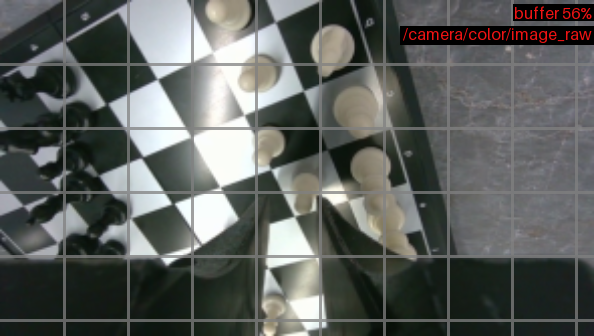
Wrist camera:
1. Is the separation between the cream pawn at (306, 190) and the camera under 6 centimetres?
Nope.
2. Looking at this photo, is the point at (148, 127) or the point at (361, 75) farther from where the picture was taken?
The point at (148, 127).
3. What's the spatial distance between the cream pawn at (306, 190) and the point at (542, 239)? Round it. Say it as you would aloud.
Fifteen centimetres.
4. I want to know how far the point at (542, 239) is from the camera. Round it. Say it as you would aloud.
Eighteen centimetres.
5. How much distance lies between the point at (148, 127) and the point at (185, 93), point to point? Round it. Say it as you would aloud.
Three centimetres.
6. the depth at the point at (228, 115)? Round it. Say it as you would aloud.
Fifteen centimetres.
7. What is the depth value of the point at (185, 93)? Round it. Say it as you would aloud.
Fifteen centimetres.
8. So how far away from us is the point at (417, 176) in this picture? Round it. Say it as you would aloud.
Fifteen centimetres.
